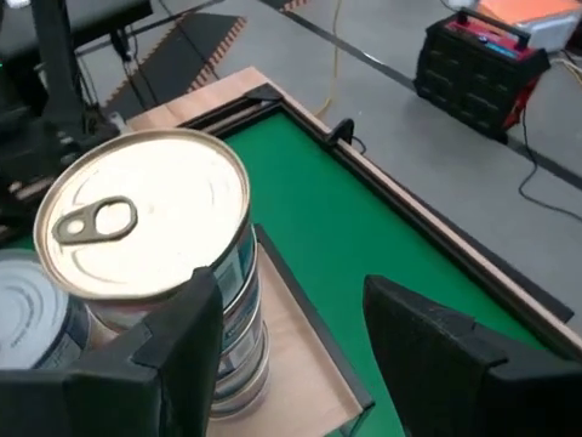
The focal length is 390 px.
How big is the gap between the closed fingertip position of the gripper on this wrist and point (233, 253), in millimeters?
45

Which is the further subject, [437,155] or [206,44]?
[206,44]

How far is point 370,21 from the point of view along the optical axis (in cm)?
290.9

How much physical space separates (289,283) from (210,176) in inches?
9.09

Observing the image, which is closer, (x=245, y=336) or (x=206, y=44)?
(x=245, y=336)

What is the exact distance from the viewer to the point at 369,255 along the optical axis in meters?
0.61

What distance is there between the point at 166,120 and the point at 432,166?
1.51 metres

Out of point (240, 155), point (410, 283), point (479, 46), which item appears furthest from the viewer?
point (479, 46)

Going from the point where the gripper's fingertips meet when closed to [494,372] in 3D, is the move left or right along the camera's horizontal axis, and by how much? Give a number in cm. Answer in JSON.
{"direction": "right", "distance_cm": 2.7}

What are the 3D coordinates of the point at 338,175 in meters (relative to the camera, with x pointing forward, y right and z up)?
(0.710, 0.084, 0.076)

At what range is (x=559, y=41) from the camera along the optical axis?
2.51 metres

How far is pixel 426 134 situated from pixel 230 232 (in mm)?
2168

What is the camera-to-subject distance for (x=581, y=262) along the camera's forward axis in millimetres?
1629

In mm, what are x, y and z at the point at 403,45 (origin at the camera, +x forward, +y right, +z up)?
(2680, 742, 1151)

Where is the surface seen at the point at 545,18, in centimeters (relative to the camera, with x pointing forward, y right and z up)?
(231.8, 142.6, 112.5)

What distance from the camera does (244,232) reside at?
6.01 inches

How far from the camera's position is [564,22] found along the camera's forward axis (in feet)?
7.86

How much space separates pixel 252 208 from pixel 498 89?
1.72 m

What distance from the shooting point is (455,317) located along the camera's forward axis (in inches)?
3.13

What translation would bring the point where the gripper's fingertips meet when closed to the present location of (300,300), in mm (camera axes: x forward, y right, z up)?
(255, 6, -56)

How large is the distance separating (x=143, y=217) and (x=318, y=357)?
25.7 centimetres

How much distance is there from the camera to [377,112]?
225.3 cm

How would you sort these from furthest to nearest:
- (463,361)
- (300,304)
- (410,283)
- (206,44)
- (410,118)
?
(206,44) → (410,118) → (410,283) → (300,304) → (463,361)

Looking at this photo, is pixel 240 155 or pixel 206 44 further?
pixel 206 44

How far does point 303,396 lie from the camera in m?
0.34

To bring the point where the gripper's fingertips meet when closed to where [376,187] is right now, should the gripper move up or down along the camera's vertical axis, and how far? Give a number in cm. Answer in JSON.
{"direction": "up", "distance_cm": 7.1}

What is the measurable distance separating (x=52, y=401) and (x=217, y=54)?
2907 mm
